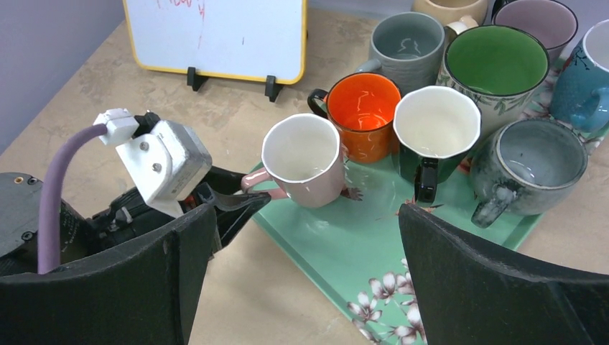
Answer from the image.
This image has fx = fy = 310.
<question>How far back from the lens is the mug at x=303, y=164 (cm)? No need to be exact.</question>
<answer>~36 centimetres</answer>
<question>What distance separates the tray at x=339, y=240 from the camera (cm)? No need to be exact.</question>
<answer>~39 centimetres</answer>
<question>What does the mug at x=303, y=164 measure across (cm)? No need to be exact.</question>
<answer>~9 centimetres</answer>
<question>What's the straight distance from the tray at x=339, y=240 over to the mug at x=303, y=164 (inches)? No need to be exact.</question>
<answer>~4 inches</answer>
